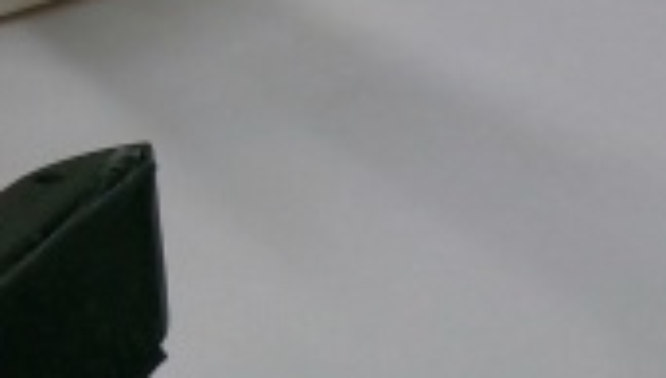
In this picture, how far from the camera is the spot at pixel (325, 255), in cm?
roughly 27.3 centimeters
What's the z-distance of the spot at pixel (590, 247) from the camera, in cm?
roughly 26.2 centimeters
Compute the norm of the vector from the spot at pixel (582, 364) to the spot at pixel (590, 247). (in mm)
roughly 49 millimeters
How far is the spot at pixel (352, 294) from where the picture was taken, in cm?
roughly 25.8 centimeters
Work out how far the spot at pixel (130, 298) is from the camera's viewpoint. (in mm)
roughly 86 millimeters
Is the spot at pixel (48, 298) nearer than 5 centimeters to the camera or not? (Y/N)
N
